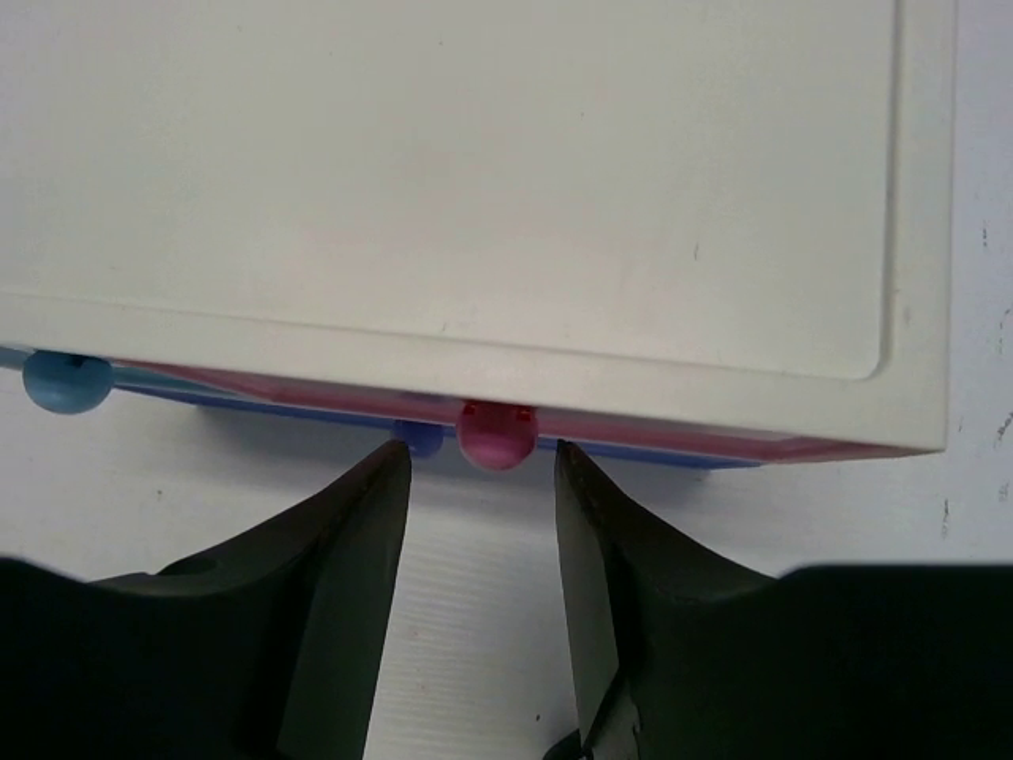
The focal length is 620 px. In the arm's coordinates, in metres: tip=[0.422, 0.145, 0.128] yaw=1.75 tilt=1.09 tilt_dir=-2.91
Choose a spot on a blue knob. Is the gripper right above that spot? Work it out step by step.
Blue knob: pixel (67, 380)
Going straight down, the gripper lands at: (480, 458)
Gap right in the image ≈ -0.101 m
Gap up in the image ≈ 0.018 m
Image right, in the arm's axes = (cos(yaw), sin(yaw)) = (cos(1.75), sin(1.75)) = (-0.178, 0.984)
Image up, in the arm's axes = (-sin(yaw), cos(yaw)) = (-0.984, -0.178)
Move = gap right × image right + gap up × image up = -0.101 × (-0.178, 0.984) + 0.018 × (-0.984, -0.178) = (0.000, -0.103) m
New position = tip + move = (0.422, 0.145) + (0.000, -0.103) = (0.422, 0.042) m
Distance to move = √(0.000² + (-0.103)²) = 0.103 m
Lined up (within 0.02 m)? 0.103 ≥ 0.02, so no
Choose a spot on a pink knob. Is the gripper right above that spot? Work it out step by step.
Pink knob: pixel (496, 433)
Going straight down, the gripper lands at: (480, 458)
Gap right in the image ≈ 0.005 m
Gap up in the image ≈ 0.005 m
Image right, in the arm's axes = (cos(yaw), sin(yaw)) = (cos(1.75), sin(1.75)) = (-0.178, 0.984)
Image up, in the arm's axes = (-sin(yaw), cos(yaw)) = (-0.984, -0.178)
Move = gap right × image right + gap up × image up = 0.005 × (-0.178, 0.984) + 0.005 × (-0.984, -0.178) = (-0.006, 0.004) m
New position = tip + move = (0.422, 0.145) + (-0.006, 0.004) = (0.416, 0.149) m
Distance to move = √((-0.006)² + 0.004²) = 0.007 m
Lined up (within 0.02 m)? 0.007 < 0.02, so yes
